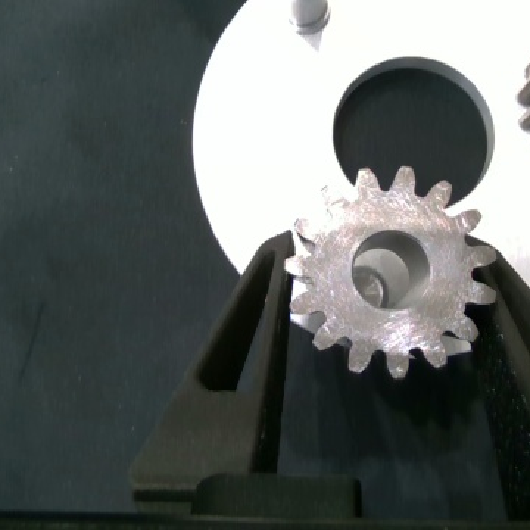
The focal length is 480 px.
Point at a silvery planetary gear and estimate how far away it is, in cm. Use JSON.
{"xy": [386, 264], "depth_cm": 11.1}
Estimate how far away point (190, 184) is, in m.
0.154
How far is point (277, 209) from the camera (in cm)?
14.6
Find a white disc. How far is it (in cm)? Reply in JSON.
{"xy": [281, 74], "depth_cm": 15.0}
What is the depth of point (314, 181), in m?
0.147
